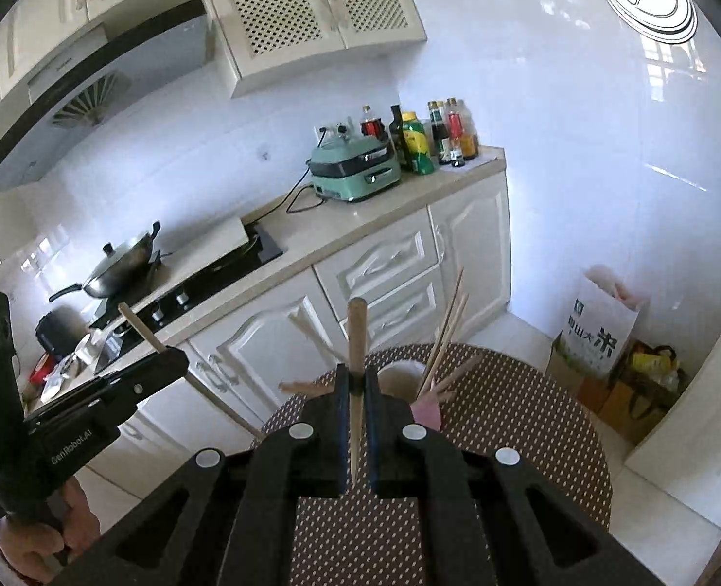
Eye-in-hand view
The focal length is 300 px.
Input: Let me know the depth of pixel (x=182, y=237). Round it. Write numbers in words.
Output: one hundred eight centimetres
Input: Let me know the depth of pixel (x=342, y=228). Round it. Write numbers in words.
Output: eighty-three centimetres
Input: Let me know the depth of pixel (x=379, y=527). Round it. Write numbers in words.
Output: thirty centimetres
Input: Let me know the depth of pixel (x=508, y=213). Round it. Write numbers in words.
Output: one hundred nine centimetres
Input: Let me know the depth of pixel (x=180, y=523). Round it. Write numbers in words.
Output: four centimetres
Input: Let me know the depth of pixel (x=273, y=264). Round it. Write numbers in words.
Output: seventy-eight centimetres
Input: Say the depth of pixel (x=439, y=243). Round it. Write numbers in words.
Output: ninety-eight centimetres
